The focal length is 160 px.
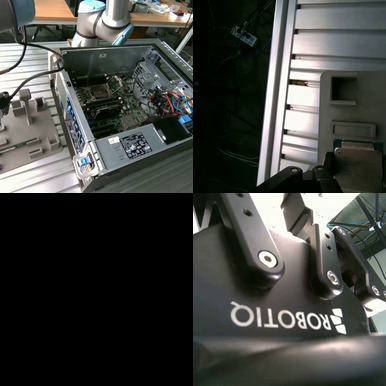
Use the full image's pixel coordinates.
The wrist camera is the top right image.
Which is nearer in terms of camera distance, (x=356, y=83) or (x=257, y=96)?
(x=356, y=83)

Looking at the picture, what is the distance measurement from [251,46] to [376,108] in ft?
3.39

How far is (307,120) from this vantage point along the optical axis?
0.23 meters

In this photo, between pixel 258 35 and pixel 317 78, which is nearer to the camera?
pixel 317 78

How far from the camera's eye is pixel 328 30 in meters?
0.23

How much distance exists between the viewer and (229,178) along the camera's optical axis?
1.12m

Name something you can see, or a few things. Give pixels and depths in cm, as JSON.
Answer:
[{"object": "tray", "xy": [380, 88], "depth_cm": 18.6}]

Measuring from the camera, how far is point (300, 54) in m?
0.25

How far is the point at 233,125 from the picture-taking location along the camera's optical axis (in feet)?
3.75

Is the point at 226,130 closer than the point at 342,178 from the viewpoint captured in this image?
No

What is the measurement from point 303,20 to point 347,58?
90mm

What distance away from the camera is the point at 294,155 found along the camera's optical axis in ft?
0.78

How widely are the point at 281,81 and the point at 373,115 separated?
5.47 inches

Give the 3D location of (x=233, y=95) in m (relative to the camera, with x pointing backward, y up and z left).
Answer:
(-1.161, 0.007, 0.401)

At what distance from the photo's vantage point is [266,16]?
1.07 meters

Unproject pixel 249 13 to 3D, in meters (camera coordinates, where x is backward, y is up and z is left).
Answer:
(-1.129, 0.574, 0.274)

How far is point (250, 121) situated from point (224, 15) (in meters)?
0.81

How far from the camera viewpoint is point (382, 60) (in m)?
0.20
